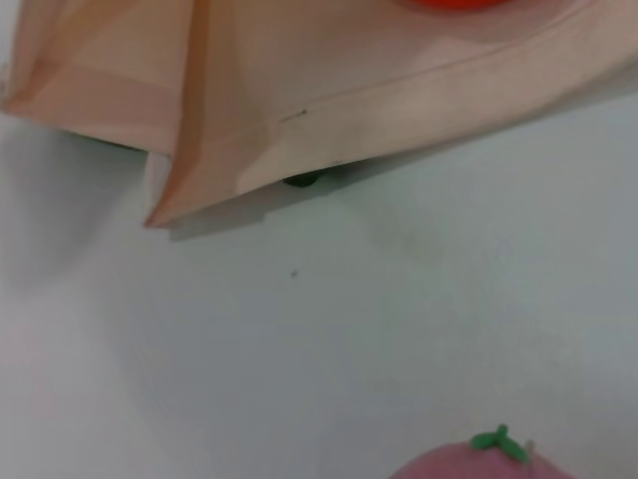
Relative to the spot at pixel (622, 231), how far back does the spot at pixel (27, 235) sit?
It's 127 millimeters deeper.
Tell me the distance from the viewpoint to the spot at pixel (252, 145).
The depth is 278 millimeters.
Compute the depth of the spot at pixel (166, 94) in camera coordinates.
The spot at pixel (166, 94) sits about 251 millimeters away.
